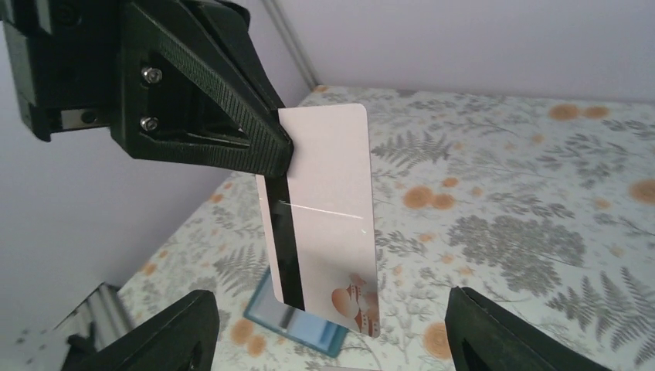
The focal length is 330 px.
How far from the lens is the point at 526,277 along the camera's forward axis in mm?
385

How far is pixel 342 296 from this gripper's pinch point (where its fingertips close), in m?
0.032

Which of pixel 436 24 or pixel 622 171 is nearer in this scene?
pixel 622 171

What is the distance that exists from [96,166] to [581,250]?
32.37 inches

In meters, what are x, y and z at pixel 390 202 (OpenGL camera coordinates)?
(0.101, -0.024, -0.546)

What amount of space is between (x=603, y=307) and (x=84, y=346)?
638mm

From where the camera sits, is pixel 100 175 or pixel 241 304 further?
pixel 100 175

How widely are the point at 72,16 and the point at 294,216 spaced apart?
106 mm

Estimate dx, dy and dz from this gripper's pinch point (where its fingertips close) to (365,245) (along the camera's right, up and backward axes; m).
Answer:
(0.011, 0.014, -0.018)

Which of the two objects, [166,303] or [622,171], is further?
[166,303]

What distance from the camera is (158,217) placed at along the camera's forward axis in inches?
30.71

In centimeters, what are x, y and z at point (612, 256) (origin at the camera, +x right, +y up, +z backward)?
(31.3, -7.5, -36.3)

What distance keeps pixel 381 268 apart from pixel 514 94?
1.308ft

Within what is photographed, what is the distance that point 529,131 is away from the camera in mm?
523

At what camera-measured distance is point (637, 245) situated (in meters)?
0.359

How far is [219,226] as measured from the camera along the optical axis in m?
0.696

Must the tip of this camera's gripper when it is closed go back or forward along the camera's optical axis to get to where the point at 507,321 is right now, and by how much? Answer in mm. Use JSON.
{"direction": "back", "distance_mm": 26}

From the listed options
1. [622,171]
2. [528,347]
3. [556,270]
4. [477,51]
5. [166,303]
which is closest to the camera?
[528,347]

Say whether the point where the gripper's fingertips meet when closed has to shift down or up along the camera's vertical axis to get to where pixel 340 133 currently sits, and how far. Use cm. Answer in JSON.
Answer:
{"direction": "up", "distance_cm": 5.2}

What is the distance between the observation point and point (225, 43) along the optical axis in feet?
0.421

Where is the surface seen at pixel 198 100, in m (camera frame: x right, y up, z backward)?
(-0.060, 0.040, -0.151)

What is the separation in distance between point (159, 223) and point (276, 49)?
0.525 metres

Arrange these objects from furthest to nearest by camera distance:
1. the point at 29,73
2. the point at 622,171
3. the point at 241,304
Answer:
the point at 241,304
the point at 622,171
the point at 29,73

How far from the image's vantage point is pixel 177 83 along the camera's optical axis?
137 millimetres

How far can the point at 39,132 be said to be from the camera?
0.132 meters

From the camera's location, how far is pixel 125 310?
2.124 ft

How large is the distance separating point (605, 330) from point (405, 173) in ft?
1.089
